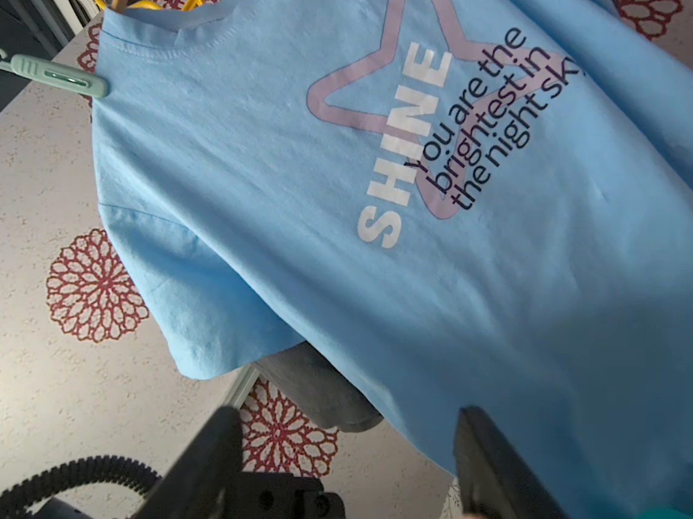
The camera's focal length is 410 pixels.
> how much further does the gripper need to advance to be level with the light blue t-shirt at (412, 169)
21.7 cm.
> side-to-side offset of the light blue t-shirt from fingertips
4.5 cm to the right.
